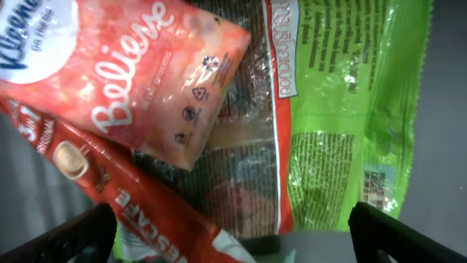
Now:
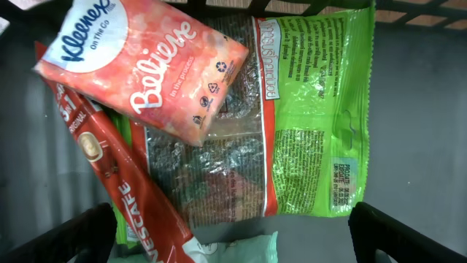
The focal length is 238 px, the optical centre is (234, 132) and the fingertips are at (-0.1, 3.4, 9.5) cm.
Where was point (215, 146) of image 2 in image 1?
[216, 157]
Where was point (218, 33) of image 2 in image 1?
[206, 15]
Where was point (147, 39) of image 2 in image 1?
[105, 31]
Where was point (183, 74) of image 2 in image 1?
[158, 77]
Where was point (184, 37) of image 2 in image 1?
[157, 25]
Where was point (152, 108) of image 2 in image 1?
[120, 126]
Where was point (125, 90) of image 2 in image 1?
[83, 104]
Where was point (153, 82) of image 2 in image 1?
[118, 92]
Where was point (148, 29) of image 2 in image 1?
[106, 17]
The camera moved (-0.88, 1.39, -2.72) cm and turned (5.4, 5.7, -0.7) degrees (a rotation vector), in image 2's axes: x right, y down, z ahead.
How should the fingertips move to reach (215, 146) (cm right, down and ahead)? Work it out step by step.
Same point in image 1: (216, 157)
Lens distortion: small
Corrected for the turn = (216, 157) rotated by (-5.4, -5.7, 0.7) degrees = (191, 180)
Disparity in y = 180 - 146 = 34 px
Pixels from centre = 180 - 132 = 48 px
Depth = (focal length · move down - pixels from centre · move ahead) / disparity = (238 · 1.39 - 48 · (-2.72)) / 34 = (330.82 - (-130.56)) / 34 = 461.38 / 34 = 13.6 cm
Right of the camera = (x - centre x) · depth / focal length = (215 - 234) · 13.6 / 238 = -1.1 cm
Down from the camera = (y - centre y) · depth / focal length = (146 - 132) · 13.6 / 238 = 0.8 cm
From the fingertips = (right, down, depth) - fingertips = (-1.1, 0.8, 13.6) - (-0.1, 3.4, 9.5) = (-1.0, -2.6, 4.1) cm
Between the fingers? no
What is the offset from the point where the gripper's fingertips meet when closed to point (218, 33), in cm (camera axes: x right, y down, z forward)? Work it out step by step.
Same point in image 1: (206, 15)
Lens distortion: small
Corrected for the turn = (206, 15) rotated by (-5.4, -5.7, 0.7) degrees = (185, 40)
Disparity in x = 185 - 218 = -33 px
Pixels from centre = 185 - 234 = -49 px
Depth = (focal length · move right - pixels from centre · move ahead) / disparity = (238 · (-0.88) - (-49) · (-2.72)) / (-33) = (-209.44 - 133.28) / (-33) = -342.72 / (-33) = 10.4 cm
Right of the camera = (x - centre x) · depth / focal length = (218 - 234) · 10.4 / 238 = -0.7 cm
Down from the camera = (y - centre y) · depth / focal length = (33 - 132) · 10.4 / 238 = -4.3 cm
From the fingertips = (right, down, depth) - fingertips = (-0.7, -4.3, 10.4) - (-0.1, 3.4, 9.5) = (-0.6, -7.7, 0.9) cm
Between the fingers? no
